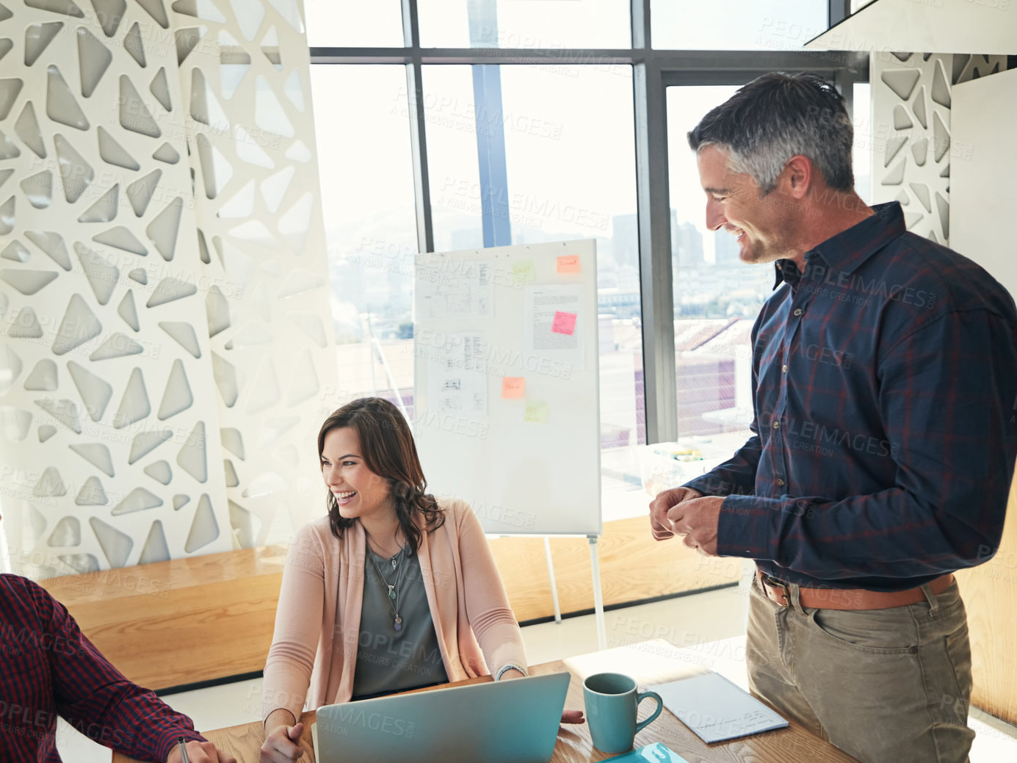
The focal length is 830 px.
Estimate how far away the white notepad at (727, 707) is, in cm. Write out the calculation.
Edges: (650, 687), (787, 724)
Real size ≈ 23.5 cm
Apparent size = √((787 − 650)² + (724 − 687)²) = 142 px
Depth = focal length × real size ÷ apparent size = 830 × 23.5 ÷ 142 = 137.4 cm
